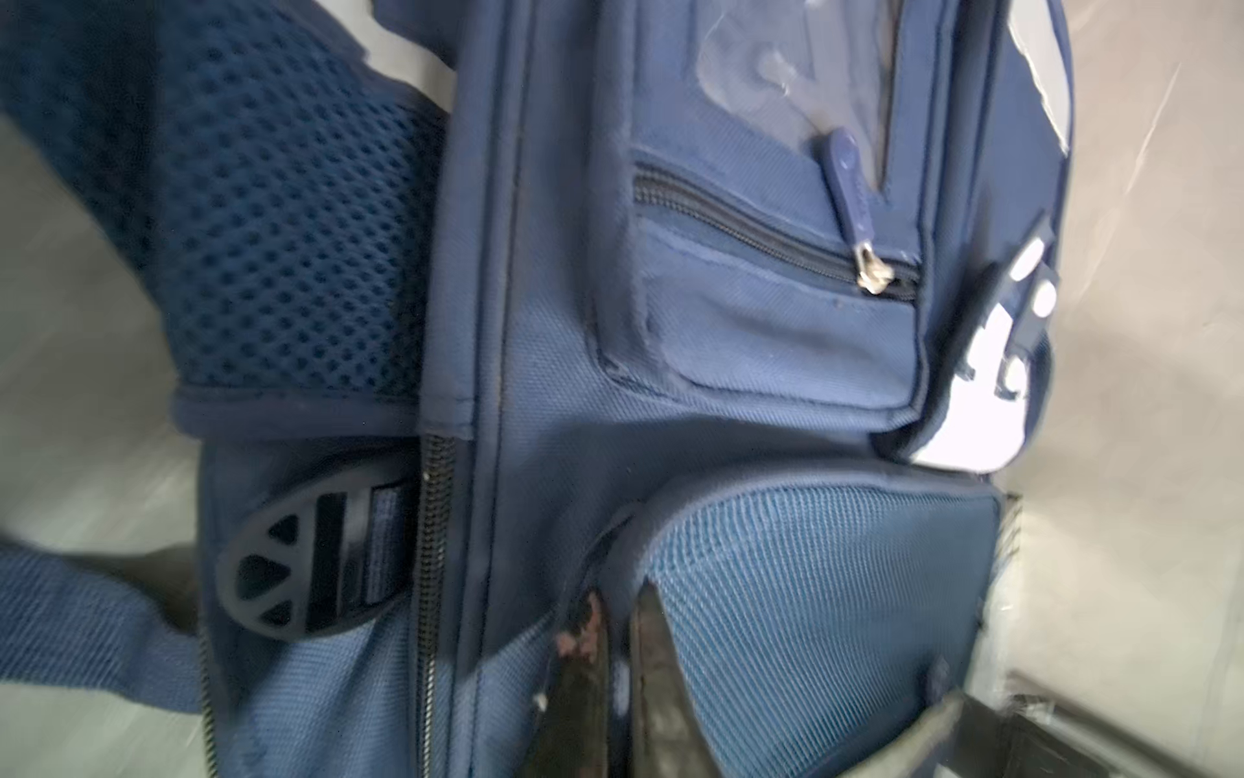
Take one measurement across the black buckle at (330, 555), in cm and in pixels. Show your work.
True size: about 3.4 cm
Opposite edges: (302, 484), (358, 625)
Apparent size = sqrt((358 - 302)^2 + (625 - 484)^2) = 152 px
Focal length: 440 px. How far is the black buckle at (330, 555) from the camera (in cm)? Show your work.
Distance from the camera = focal length * true size / apparent size = 440 * 3.4 / 152 = 9.8 cm
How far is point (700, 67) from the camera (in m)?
0.109
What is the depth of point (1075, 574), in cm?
55.5
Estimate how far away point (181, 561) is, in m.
0.111
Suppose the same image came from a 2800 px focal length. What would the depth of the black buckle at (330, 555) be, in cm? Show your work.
Distance from the camera = focal length * true size / apparent size = 2800 * 3.4 / 152 = 62.6 cm
